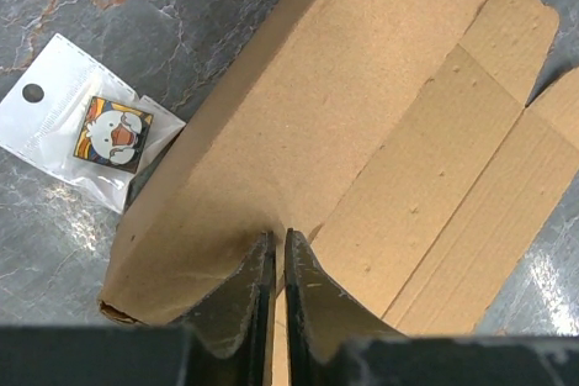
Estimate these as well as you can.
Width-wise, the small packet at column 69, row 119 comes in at 6.1 centimetres.
